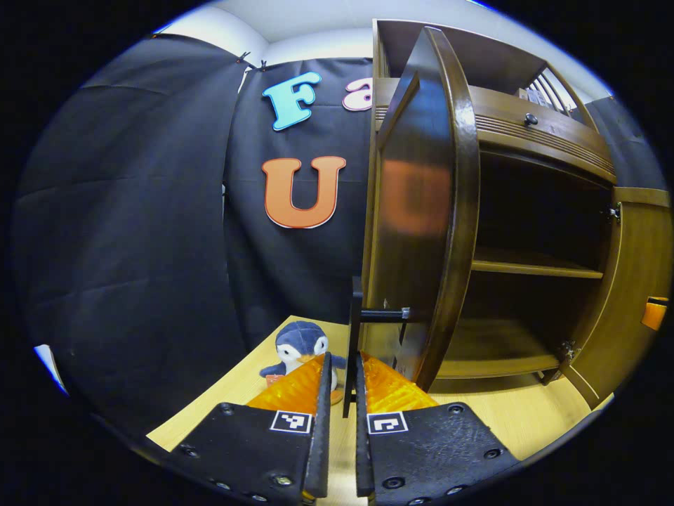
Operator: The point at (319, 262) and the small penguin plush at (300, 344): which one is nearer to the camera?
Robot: the small penguin plush at (300, 344)
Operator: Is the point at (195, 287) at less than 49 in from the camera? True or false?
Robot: true
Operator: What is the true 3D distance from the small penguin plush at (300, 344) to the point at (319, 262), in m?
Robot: 0.468 m
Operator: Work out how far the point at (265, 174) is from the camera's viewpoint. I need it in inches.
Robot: 29.2 in
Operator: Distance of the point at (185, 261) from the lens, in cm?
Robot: 60.4 cm
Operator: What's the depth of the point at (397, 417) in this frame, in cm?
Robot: 6.3 cm
